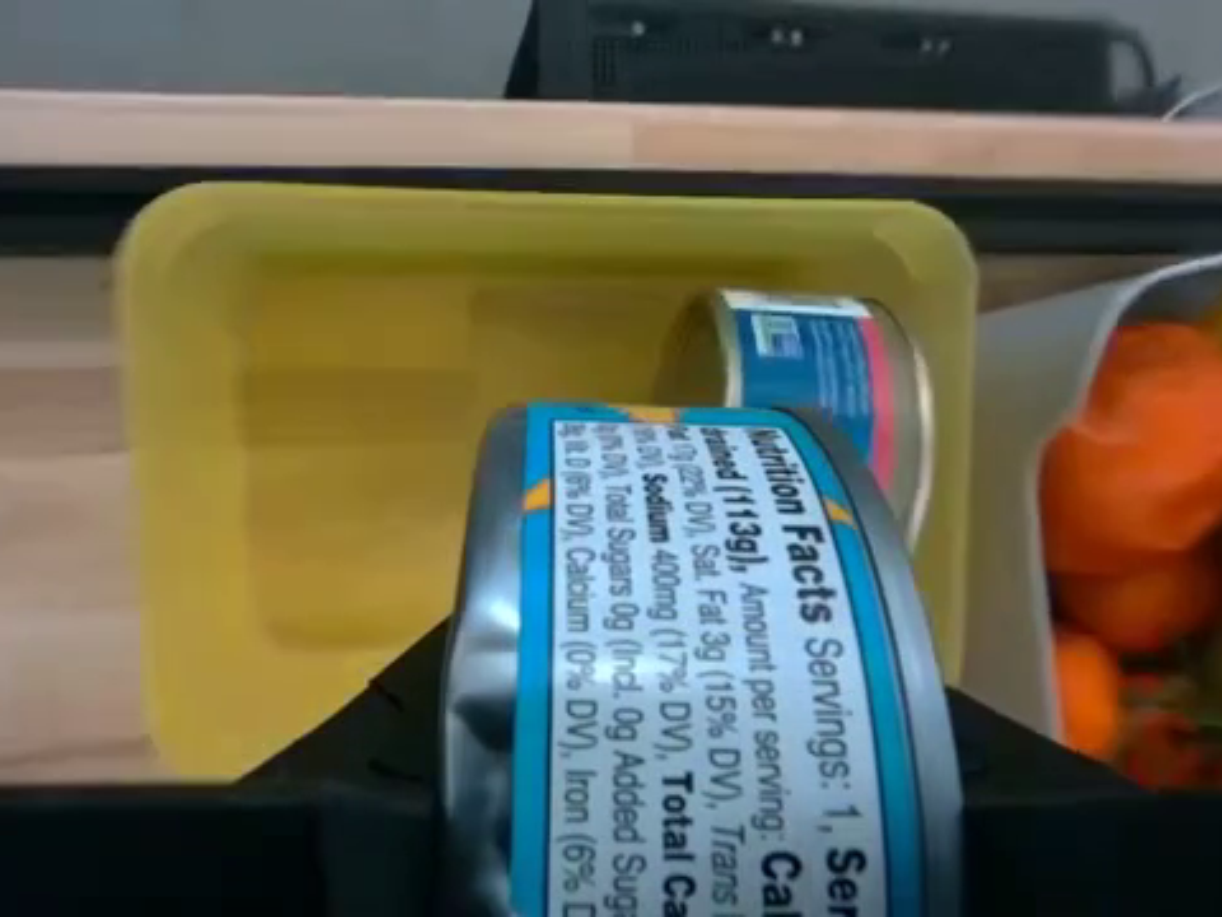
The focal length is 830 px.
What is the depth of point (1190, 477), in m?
0.208
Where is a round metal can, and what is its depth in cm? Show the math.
Location: (714, 676)
Opposite edges: (451, 659), (933, 659)
Apparent size = 933 - 451 = 482 px
True size ≈ 3.7 cm
Depth = focal length × true size / apparent size = 830 × 3.7 / 482 = 6.4 cm
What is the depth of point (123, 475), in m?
0.226
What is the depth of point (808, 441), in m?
0.080
